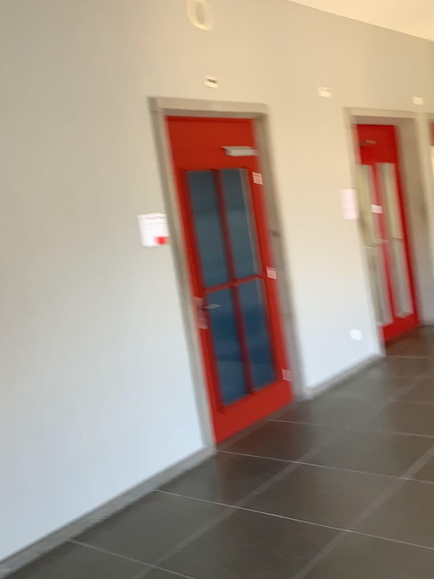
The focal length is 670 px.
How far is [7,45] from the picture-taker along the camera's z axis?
3.51 metres

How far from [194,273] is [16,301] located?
146 cm

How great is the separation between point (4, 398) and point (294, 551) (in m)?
1.62

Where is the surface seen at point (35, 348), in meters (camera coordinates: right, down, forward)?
(-0.98, 0.32, 3.56)

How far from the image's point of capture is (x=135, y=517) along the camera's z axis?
3774 millimetres

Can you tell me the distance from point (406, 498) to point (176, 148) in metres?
2.63

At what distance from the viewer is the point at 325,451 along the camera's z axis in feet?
14.4

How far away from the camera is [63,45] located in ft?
12.5

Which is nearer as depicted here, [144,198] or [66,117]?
[66,117]

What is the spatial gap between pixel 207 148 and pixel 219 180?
0.83 ft

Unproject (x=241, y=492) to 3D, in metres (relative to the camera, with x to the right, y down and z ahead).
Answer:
(0.14, 1.19, 3.93)

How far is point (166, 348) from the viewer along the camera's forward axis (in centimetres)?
437

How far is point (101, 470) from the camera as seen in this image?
12.7 ft

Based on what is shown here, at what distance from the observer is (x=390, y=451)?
4220 mm

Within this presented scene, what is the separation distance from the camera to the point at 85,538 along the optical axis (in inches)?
141

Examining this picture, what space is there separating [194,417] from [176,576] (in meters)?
1.55

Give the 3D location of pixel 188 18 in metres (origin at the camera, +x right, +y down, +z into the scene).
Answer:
(-0.20, -1.92, 4.69)

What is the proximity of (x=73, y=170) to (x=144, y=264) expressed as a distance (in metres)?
0.77

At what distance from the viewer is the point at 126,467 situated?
402 centimetres
